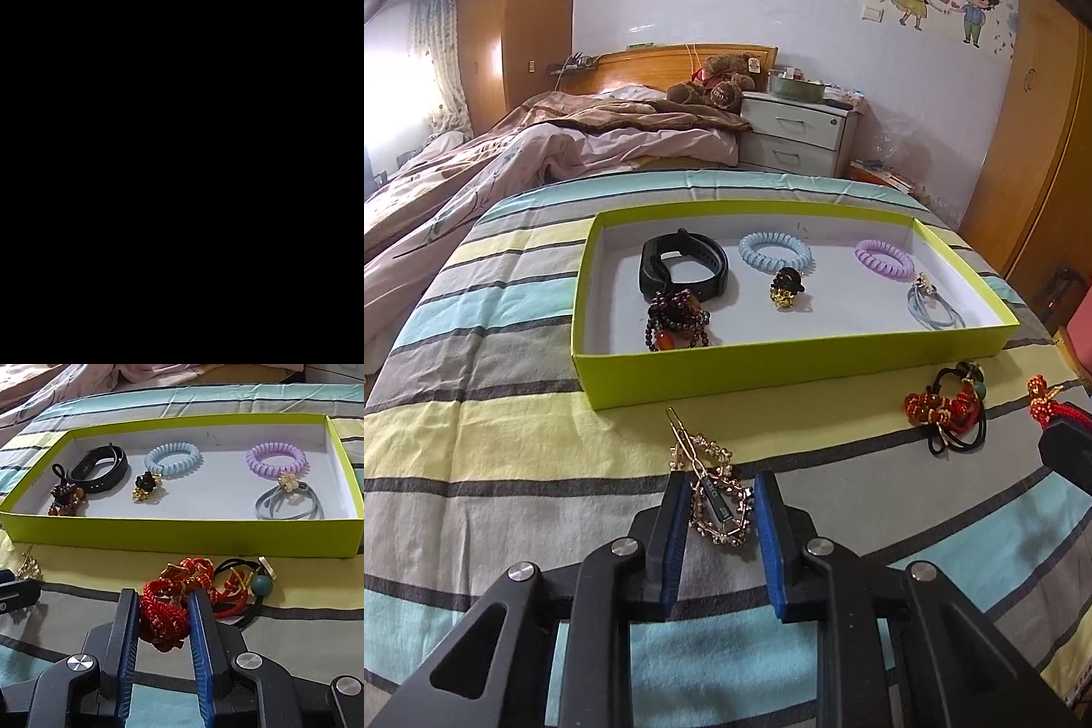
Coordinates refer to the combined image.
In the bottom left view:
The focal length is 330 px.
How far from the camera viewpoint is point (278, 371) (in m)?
1.10

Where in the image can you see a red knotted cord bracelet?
(163, 620)

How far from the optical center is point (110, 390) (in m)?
0.83

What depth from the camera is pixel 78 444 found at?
0.34m

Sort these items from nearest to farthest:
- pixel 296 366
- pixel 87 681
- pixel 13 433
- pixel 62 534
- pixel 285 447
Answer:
1. pixel 87 681
2. pixel 62 534
3. pixel 285 447
4. pixel 13 433
5. pixel 296 366

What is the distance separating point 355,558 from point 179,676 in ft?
0.44

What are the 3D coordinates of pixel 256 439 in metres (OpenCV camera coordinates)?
(0.074, -0.102, 0.301)

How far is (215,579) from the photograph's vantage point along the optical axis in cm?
20.3

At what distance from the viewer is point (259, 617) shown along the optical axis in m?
0.18

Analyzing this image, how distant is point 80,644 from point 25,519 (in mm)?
111

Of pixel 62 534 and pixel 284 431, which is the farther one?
pixel 284 431

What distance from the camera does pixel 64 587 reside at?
218 mm

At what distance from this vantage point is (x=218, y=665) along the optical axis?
82mm

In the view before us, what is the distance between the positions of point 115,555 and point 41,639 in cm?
8.0

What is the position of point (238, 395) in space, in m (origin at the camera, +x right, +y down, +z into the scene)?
(0.080, -0.202, 0.406)

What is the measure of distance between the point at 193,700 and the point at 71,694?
0.10 m

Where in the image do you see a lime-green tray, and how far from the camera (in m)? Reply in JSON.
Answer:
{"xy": [185, 537], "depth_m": 0.209}

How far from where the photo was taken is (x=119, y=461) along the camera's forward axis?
29.1 centimetres

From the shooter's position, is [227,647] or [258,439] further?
[258,439]
